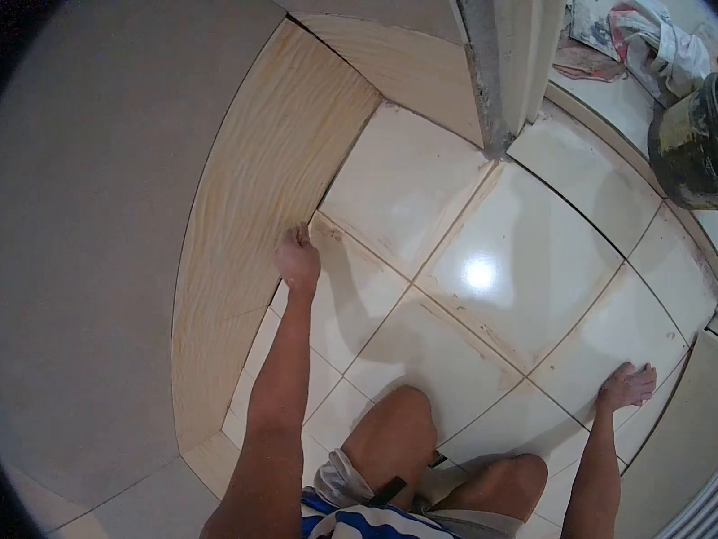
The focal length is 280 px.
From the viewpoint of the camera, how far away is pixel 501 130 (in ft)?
1.242

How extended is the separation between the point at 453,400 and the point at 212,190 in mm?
597

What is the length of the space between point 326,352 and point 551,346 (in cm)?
50.9

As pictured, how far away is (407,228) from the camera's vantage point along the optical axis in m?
0.517

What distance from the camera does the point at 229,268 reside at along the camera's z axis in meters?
0.497

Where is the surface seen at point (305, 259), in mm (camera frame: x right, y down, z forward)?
(-90, -16, 462)

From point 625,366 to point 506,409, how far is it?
0.275 meters

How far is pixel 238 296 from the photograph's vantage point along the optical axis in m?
0.584

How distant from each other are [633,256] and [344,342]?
0.643m

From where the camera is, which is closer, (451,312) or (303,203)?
(451,312)

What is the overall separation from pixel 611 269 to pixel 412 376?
465mm

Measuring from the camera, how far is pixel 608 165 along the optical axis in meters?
0.305

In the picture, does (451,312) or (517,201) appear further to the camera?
(451,312)

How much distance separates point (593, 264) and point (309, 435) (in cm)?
88.1

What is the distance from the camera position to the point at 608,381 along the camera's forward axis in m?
0.343

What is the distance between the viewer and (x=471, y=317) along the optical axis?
0.482m

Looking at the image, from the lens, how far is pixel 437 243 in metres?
0.495

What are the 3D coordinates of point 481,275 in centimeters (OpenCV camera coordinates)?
(22.0, 0.9, 46.5)

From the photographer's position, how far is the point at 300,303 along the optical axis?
1.444ft

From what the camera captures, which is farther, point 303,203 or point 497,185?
point 303,203

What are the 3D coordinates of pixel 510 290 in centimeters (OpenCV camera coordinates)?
(27.2, 3.6, 44.5)
